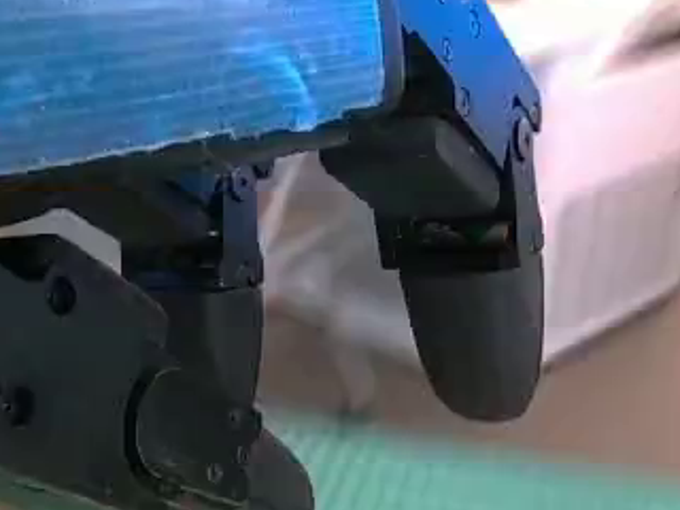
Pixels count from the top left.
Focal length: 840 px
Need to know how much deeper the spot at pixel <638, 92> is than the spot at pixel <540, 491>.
It's 3.9 ft deeper.
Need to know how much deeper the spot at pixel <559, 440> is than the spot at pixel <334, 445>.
It's 3.3 ft deeper.
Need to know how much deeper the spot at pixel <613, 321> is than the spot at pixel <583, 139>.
It's 0.9 ft deeper.
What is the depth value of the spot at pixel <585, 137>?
Its depth is about 4.9 ft.
